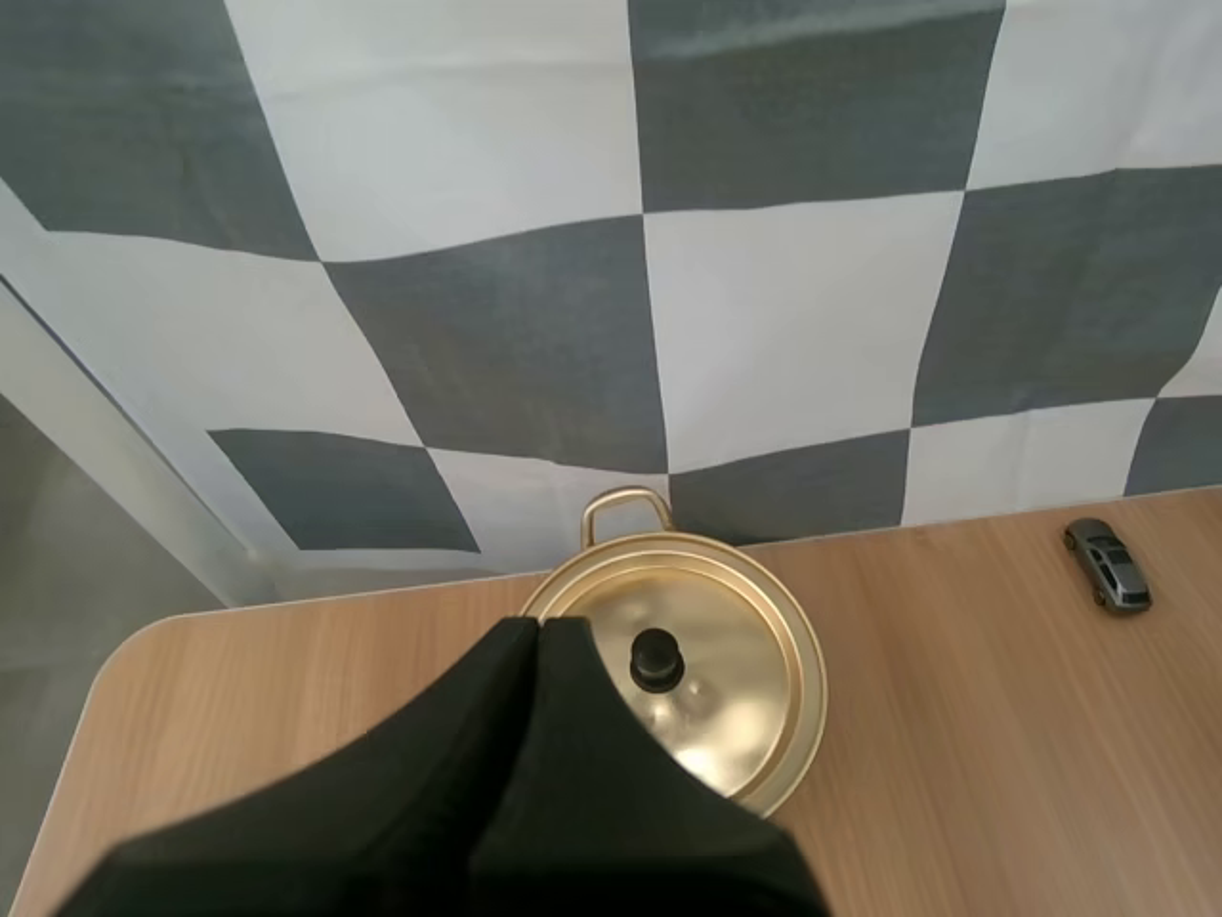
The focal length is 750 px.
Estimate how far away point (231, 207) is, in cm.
33.9
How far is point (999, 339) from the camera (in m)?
0.430
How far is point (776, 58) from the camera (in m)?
0.318
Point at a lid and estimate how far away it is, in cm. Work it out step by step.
Position in the image: (711, 654)
Edge pixels: (582, 531), (813, 753)
Size in pixels = sqrt((813 - 582)^2 + (753 - 531)^2) = 320 px
Physical size ≈ 17.3 cm
Depth = focal length * physical size / size in pixels = 750 * 17.3 / 320 = 40.5 cm
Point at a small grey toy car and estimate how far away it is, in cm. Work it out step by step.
Position in the image: (1121, 591)
Edge pixels: (1080, 519), (1131, 611)
Size in pixels = sqrt((1131 - 1080)^2 + (611 - 519)^2) = 105 px
Physical size ≈ 6.5 cm
Depth = focal length * physical size / size in pixels = 750 * 6.5 / 105 = 46.4 cm
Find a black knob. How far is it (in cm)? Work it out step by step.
Position in the image: (655, 667)
Edge pixels: (657, 629), (657, 692)
Size in pixels = 692 - 629 = 63 px
Physical size ≈ 3.2 cm
Depth = focal length * physical size / size in pixels = 750 * 3.2 / 63 = 38.1 cm
